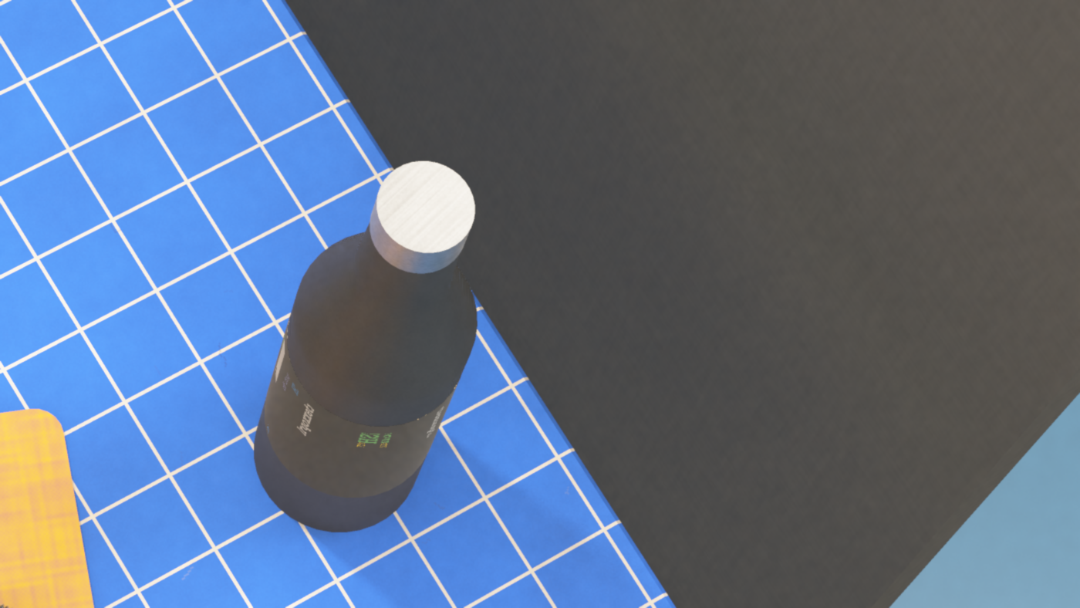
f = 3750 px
camera to the spot at pixel <638, 137> distance pls
1: 1.54m
2: 2.28m
3: 1.04m
Answer: 1
Where along the depth axis is the spot at pixel <45, 314>, counting from the camera?
1: 3.68m
2: 2.23m
3: 1.35m
Answer: 3
How far apart, point to point, are the bottle @ <371, 357> and the spot at pixel <372, 514>?
1: 0.14m
2: 0.05m
3: 0.10m
4: 0.07m
Answer: 1
Which is closer to the camera if you compare the spot at pixel <299, 243> and the bottle @ <371, 357>?
1: the bottle @ <371, 357>
2: the spot at pixel <299, 243>
Answer: 1
Which of the spot at pixel <402, 458> and the spot at pixel <683, 214> is at the front, depth-wise?
1: the spot at pixel <683, 214>
2: the spot at pixel <402, 458>
Answer: 2
Estimate the real-world distance between the spot at pixel <683, 214> and the spot at pixel <45, 314>.
1: 0.30m
2: 0.17m
3: 0.56m
4: 0.09m
Answer: 1
